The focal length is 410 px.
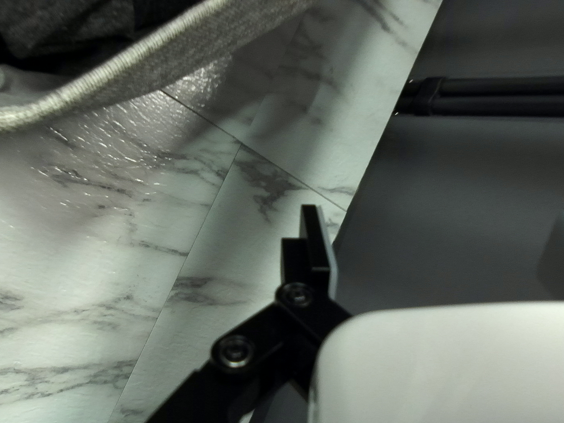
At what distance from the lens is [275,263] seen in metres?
0.40

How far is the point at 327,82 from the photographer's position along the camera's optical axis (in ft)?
1.30

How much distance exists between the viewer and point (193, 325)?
362 mm

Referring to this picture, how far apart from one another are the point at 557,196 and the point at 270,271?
0.26 m

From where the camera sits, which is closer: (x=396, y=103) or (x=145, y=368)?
(x=145, y=368)

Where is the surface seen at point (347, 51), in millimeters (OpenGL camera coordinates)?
(63, 156, -406)

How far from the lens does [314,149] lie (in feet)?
1.33

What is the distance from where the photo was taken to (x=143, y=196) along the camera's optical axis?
0.31 meters

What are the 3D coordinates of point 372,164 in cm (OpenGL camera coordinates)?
(10.5, 5.5, -48.9)

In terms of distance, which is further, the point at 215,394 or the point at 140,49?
the point at 140,49

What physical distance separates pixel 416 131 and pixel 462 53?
0.10 meters

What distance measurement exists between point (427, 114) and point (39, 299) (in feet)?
1.35

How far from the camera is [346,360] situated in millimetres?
71

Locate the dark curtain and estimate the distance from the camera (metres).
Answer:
[477, 180], 0.404 metres

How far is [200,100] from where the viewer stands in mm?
321

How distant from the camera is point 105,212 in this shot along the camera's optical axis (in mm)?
293

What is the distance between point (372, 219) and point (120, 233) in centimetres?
27.2

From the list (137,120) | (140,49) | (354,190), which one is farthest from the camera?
(354,190)
